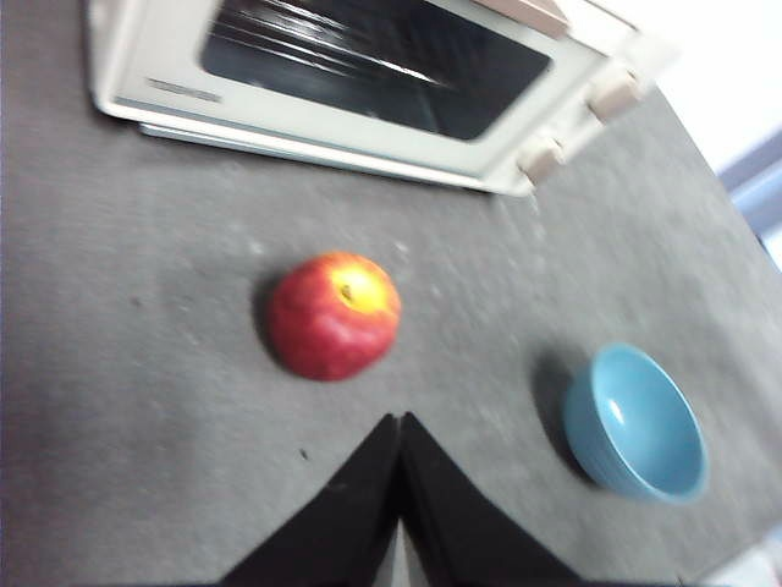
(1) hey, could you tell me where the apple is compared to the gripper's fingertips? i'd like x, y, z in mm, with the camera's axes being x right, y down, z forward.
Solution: (-37, -19, 172)
